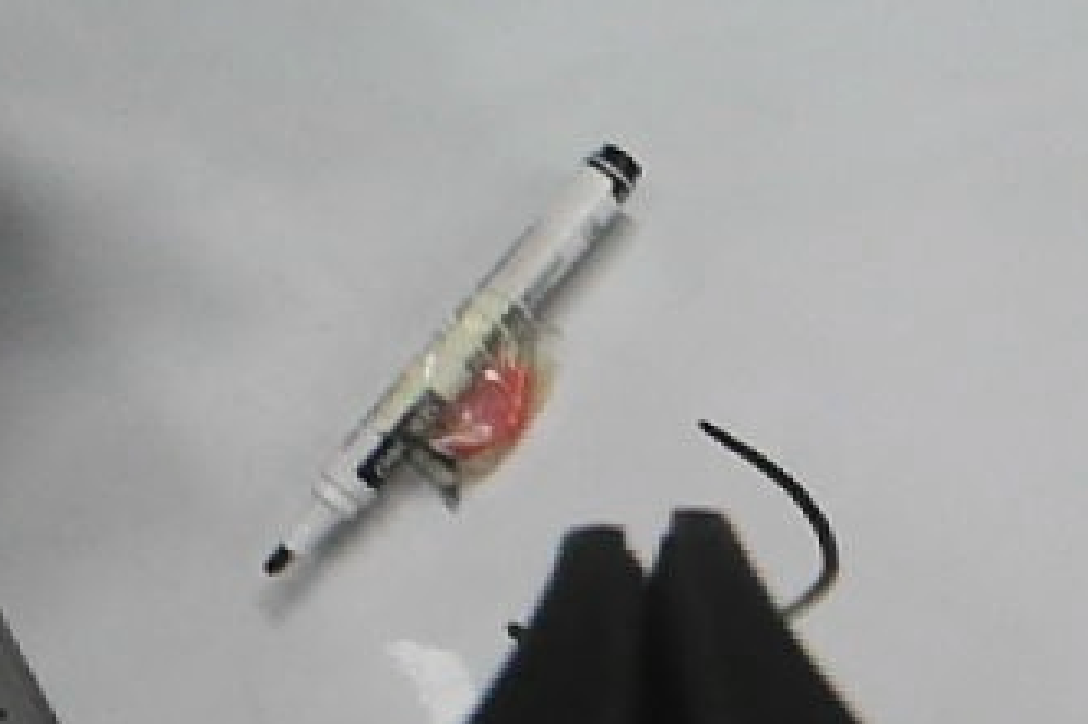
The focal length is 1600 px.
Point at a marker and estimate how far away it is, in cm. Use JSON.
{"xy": [575, 221], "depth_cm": 41.9}
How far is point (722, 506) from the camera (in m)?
0.381
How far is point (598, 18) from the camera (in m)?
0.486
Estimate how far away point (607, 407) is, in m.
0.409
